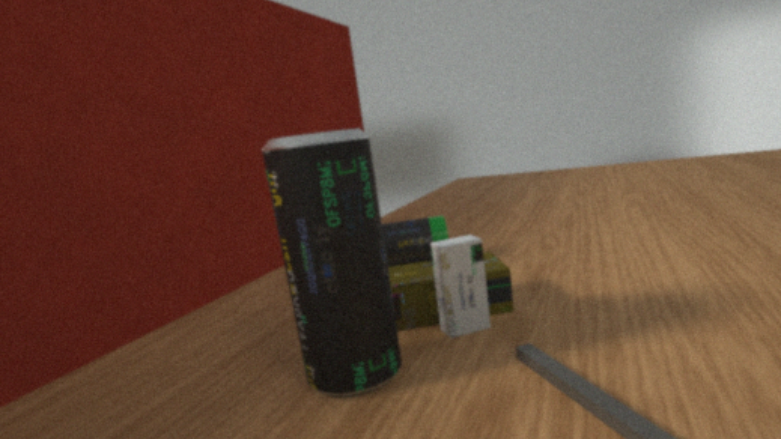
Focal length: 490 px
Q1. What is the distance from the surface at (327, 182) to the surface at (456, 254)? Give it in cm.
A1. roughly 10.5 centimeters

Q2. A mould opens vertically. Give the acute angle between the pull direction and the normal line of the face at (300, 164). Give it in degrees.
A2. roughly 90°

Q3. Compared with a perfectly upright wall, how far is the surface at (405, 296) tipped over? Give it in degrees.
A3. roughly 0°

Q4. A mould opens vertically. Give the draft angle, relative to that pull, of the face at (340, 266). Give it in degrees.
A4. roughly 0°

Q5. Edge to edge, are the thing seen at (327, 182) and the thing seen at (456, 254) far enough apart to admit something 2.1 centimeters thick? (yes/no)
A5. yes

